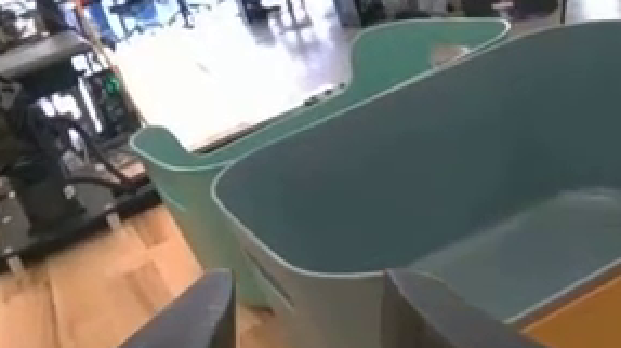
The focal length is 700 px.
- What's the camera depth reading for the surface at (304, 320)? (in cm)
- It's 30.9 cm away.
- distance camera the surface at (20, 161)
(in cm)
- That's 68.0 cm.
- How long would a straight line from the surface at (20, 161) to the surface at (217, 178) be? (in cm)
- 37.5 cm
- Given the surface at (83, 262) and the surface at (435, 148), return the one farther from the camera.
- The surface at (83, 262) is more distant.
